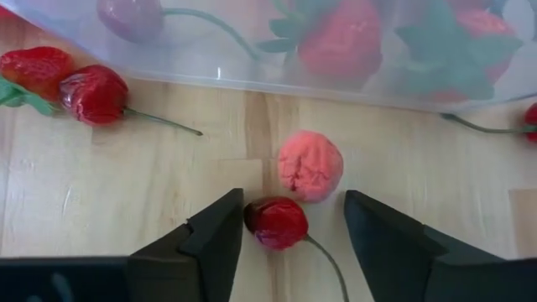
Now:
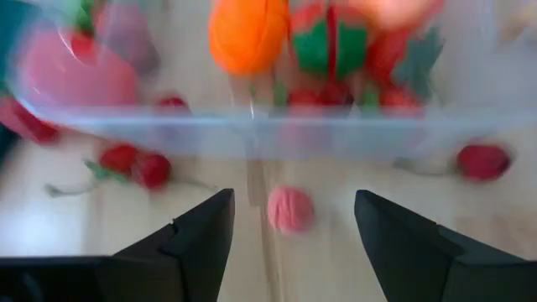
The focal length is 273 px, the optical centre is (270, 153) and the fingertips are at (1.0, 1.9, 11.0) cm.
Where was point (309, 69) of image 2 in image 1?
out of view
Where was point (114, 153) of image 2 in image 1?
[30, 61]
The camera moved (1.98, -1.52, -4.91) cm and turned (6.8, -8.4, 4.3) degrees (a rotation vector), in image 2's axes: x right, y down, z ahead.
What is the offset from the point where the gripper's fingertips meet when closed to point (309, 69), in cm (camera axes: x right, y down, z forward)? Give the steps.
Match in image 1: out of view, so can't triangulate
Depth ~ 14.7 cm
Right of the camera = (x - centre x) * depth / focal length = (309 - 270) * 14.7 / 273 = 2.1 cm
Down from the camera = (y - centre y) * depth / focal length = (69 - 153) * 14.7 / 273 = -4.5 cm
Offset = (right, down, depth) - fingertips = (2.1, -4.5, 14.7) - (1.0, 1.9, 11.0) = (1.1, -6.4, 3.7) cm
Is that point where the fingertips would close? no
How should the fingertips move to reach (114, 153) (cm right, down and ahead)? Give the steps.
Match in image 1: (30, 61)
Lens distortion: small
Corrected for the turn = (30, 61) rotated by (-6.8, 8.4, -4.3) degrees = (94, 118)
Parallax in y = 118 - 153 = -35 px
Pixels from centre = 118 - 153 = -35 px
Depth = (focal length * move down - pixels from centre * move ahead) / parallax = (273 * (-1.52) - (-35) * (-4.91)) / (-35) = (-414.96 - 171.85) / (-35) = -586.81 / (-35) = 16.8 cm
Right of the camera = (x - centre x) * depth / focal length = (114 - 270) * 16.8 / 273 = -9.6 cm
Down from the camera = (y - centre y) * depth / focal length = (153 - 153) * 16.8 / 273 = 0.0 cm
Offset = (right, down, depth) - fingertips = (-9.6, 0.0, 16.8) - (1.0, 1.9, 11.0) = (-10.6, -1.9, 5.8) cm
Is that point where the fingertips would close? no
